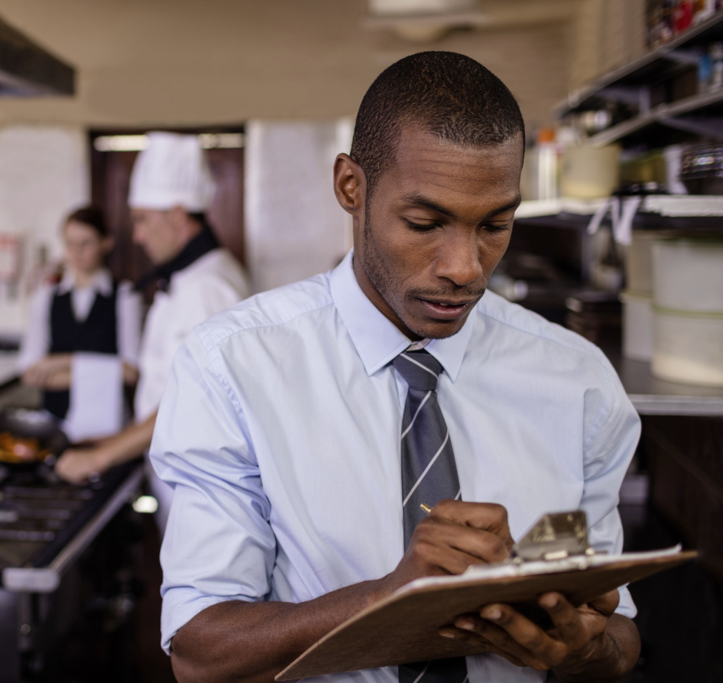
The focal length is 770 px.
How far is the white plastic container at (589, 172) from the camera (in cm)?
215.8
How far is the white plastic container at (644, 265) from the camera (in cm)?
195.1
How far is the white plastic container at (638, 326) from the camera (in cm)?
193.0
